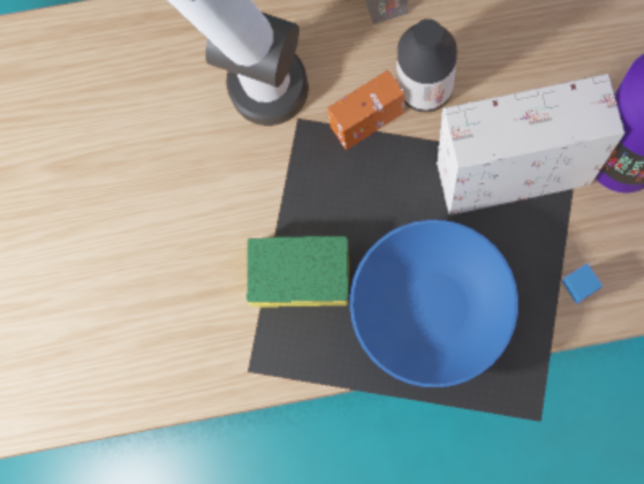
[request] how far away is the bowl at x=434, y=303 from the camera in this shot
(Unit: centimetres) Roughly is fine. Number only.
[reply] 124
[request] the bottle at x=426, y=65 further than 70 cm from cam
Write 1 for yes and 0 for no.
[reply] 1
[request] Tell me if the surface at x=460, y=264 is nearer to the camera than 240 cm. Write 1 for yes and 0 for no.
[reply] 1
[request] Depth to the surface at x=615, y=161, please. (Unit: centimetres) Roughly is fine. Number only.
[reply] 116
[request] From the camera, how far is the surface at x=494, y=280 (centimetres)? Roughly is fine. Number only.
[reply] 122
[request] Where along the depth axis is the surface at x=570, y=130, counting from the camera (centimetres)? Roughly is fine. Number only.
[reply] 105
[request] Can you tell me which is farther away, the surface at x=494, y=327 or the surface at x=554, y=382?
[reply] surface at x=554, y=382
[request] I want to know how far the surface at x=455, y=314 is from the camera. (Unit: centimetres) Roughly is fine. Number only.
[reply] 124
